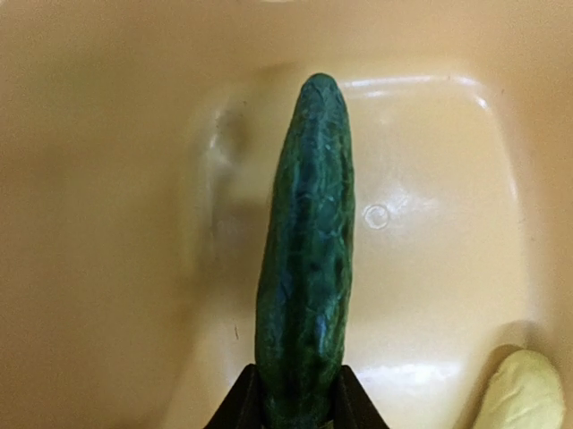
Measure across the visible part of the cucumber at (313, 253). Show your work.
True span ≈ 2.3 cm
Endpoints: (265, 247), (352, 258)
Span in pixels = √((352 − 265)² + (258 − 247)²) = 88 px
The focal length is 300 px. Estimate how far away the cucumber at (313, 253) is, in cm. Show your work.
Depth = focal length × true span ÷ span in pixels = 300 × 2.3 ÷ 88 = 7.8 cm
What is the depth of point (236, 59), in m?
0.12
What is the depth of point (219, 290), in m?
0.15
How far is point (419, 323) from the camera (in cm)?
14.0
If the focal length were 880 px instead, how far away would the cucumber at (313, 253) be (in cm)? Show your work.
Depth = focal length × true span ÷ span in pixels = 880 × 2.3 ÷ 88 = 23.0 cm
